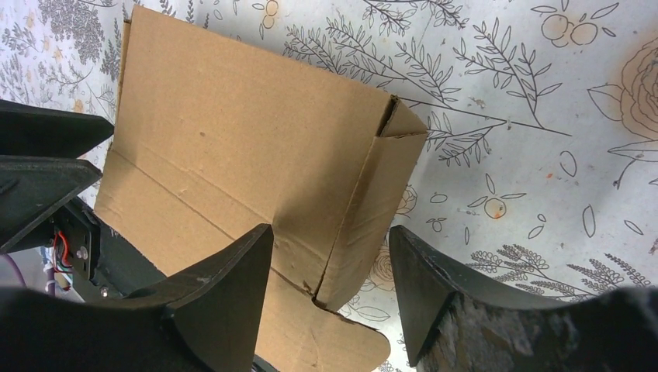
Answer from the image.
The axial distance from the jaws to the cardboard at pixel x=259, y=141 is 33 mm.
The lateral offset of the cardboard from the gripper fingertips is 32 mm left.
